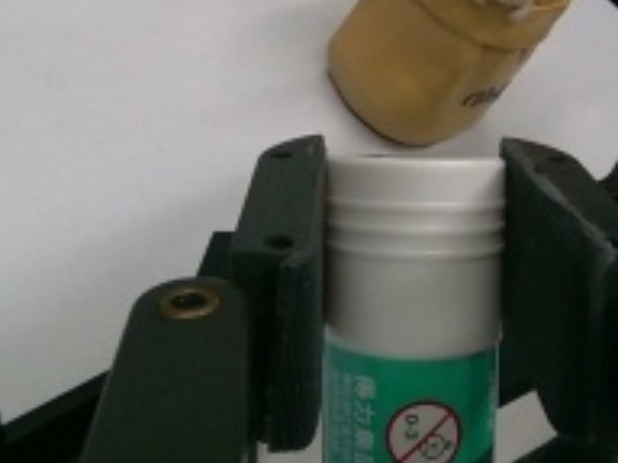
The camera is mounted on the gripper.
<question>What distance is the spot at pixel (439, 149) from the camera at? Give it in inches.</question>
<answer>11.9 inches</answer>
<question>At what distance from the camera does the spot at pixel (172, 300) appear? Give it in inches.</question>
<answer>2.7 inches</answer>
<question>What's the distance to the spot at pixel (165, 332) from the camera position? Give it in inches.</question>
<answer>2.5 inches</answer>
<question>Is distance camera to the spot at pixel (548, 229) smaller than 1 inch?</question>
<answer>no</answer>
<question>Is the spot at pixel (593, 262) at less than 1 inch from the camera?</question>
<answer>no</answer>
